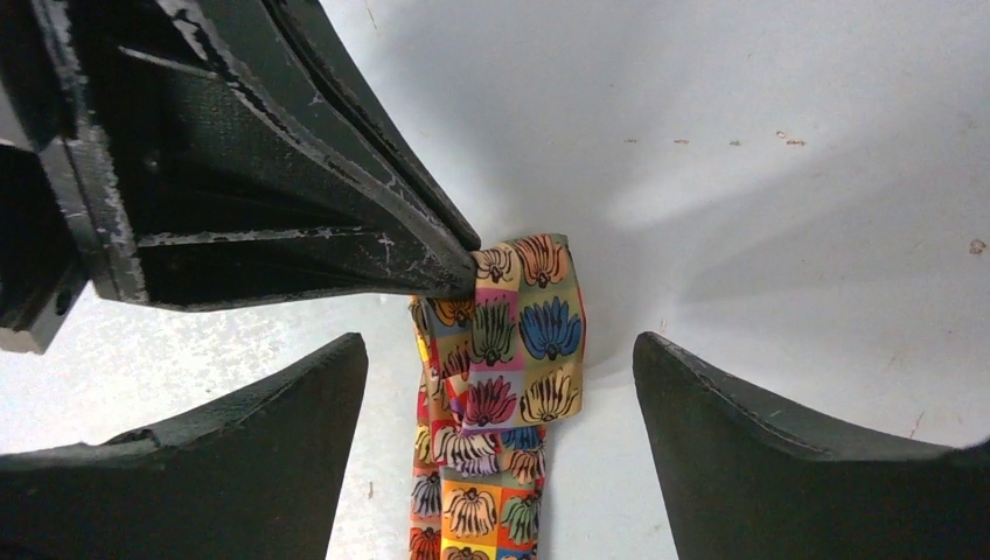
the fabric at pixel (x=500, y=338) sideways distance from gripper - right: 0.1 cm
